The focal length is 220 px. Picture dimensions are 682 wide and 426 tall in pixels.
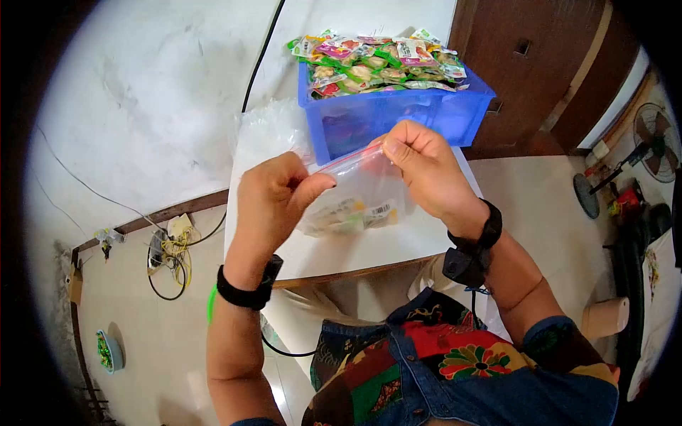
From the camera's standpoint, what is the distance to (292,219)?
202 mm

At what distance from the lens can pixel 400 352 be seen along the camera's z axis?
0.244 metres

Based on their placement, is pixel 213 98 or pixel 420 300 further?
pixel 213 98

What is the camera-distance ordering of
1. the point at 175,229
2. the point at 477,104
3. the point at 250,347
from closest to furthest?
1. the point at 250,347
2. the point at 477,104
3. the point at 175,229

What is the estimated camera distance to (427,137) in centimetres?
19.4

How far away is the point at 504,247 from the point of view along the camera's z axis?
224mm

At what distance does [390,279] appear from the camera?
887 millimetres

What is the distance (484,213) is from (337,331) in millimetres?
376

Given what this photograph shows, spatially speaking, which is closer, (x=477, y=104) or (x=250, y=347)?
(x=250, y=347)

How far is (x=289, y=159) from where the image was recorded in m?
0.183

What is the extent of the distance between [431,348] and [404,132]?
26.4 cm

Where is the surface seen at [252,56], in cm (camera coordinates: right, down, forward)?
(-29.0, -44.5, 42.9)

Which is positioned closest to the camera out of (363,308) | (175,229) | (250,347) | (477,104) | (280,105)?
(250,347)

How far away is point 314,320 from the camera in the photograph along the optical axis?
1.393 ft

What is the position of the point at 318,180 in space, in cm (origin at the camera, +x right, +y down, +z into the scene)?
(-3.6, -3.5, 20.1)

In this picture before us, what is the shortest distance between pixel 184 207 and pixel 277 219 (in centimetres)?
118.9

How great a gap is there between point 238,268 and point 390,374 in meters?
0.212

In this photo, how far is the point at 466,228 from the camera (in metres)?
0.219

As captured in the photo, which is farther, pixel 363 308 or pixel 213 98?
pixel 363 308

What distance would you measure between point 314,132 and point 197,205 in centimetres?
98.8

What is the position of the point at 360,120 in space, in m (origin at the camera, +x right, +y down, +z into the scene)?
(0.005, -0.194, 0.409)

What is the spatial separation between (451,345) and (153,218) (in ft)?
5.160

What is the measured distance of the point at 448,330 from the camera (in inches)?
11.05
